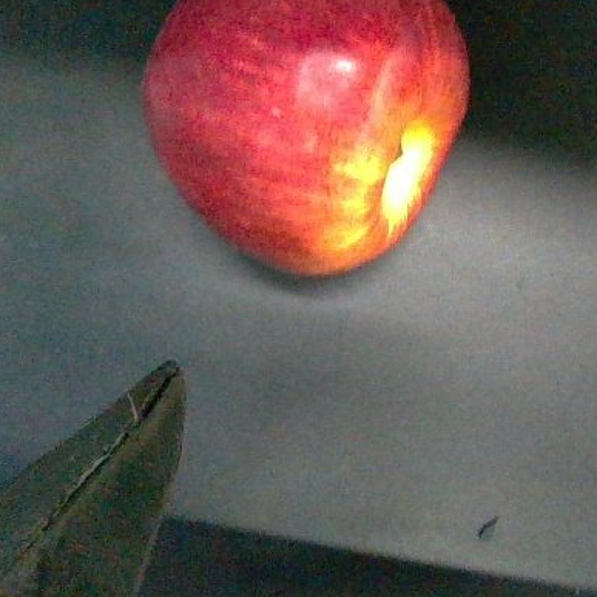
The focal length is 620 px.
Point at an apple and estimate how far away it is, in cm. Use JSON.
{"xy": [304, 82], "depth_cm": 12.2}
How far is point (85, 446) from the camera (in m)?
0.077
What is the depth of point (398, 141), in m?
0.135
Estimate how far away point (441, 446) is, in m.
0.201
